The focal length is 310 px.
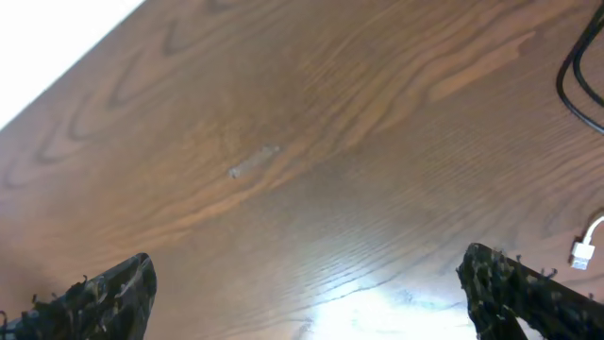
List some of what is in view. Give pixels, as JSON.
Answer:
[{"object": "black cord", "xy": [560, 80]}, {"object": "thin white cord", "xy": [584, 249]}]

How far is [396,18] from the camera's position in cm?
35.3

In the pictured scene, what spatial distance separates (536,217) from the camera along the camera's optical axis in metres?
0.314

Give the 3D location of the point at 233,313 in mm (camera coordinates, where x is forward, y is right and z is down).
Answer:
(437, -94, 207)

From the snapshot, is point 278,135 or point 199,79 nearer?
point 278,135

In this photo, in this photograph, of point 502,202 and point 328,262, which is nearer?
point 502,202

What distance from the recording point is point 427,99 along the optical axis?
345 mm

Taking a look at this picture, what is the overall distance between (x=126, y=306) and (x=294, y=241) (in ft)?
1.077

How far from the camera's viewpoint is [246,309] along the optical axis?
1.410 ft

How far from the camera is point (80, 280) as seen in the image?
1.763ft

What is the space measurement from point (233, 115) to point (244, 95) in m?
0.032

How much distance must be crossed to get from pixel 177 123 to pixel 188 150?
0.045 m

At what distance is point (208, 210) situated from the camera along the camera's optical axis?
1.461 ft

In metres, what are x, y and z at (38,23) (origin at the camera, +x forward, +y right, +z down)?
(0.429, -0.368, -0.205)

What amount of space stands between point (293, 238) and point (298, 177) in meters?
0.081

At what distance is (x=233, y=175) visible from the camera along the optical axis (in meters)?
0.430

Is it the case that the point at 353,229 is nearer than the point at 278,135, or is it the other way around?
the point at 353,229

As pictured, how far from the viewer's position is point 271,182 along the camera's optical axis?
411mm
